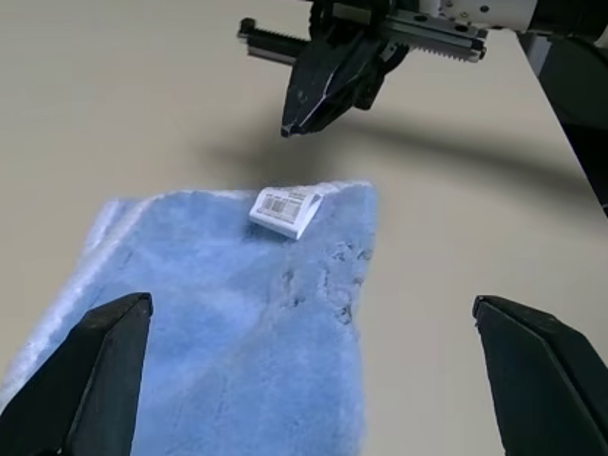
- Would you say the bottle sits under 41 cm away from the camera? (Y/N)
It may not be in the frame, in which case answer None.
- None
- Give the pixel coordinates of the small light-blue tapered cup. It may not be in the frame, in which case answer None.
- None
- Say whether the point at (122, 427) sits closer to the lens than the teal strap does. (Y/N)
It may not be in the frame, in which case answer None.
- None
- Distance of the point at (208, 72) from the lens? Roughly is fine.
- roughly 47 cm
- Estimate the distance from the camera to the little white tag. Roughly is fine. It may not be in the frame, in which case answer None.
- roughly 29 cm
